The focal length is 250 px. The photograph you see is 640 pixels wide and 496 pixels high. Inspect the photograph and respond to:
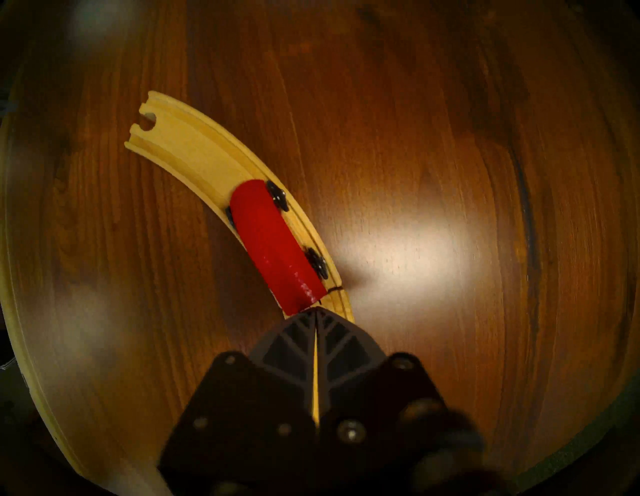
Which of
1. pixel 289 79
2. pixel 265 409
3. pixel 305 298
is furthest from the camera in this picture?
pixel 289 79

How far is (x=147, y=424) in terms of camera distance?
0.516 feet

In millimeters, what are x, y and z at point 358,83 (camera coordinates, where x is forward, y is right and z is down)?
(146, 27, -104)

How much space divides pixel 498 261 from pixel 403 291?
0.072 m

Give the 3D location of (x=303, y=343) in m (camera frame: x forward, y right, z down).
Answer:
(0.092, -0.005, 0.037)

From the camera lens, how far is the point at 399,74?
14.6cm

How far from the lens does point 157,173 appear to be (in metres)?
0.146

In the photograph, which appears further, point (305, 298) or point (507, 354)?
point (507, 354)

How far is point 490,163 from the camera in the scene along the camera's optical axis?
151 mm

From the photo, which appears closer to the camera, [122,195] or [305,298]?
[305,298]

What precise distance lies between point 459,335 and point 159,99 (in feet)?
0.818

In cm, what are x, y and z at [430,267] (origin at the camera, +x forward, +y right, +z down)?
(15.4, 7.5, 1.4)

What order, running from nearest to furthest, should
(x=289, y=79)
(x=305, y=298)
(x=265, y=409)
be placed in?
(x=265, y=409) → (x=305, y=298) → (x=289, y=79)

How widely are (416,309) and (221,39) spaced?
0.222 meters

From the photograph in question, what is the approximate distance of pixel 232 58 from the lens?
0.142m

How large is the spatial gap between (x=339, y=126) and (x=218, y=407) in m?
0.152

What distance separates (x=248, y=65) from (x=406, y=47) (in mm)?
107

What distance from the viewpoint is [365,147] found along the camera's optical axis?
148 mm

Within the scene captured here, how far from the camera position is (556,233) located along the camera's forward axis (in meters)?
0.155

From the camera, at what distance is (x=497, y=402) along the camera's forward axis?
16.2 centimetres

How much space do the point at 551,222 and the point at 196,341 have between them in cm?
26.9

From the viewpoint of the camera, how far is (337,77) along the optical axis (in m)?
0.145
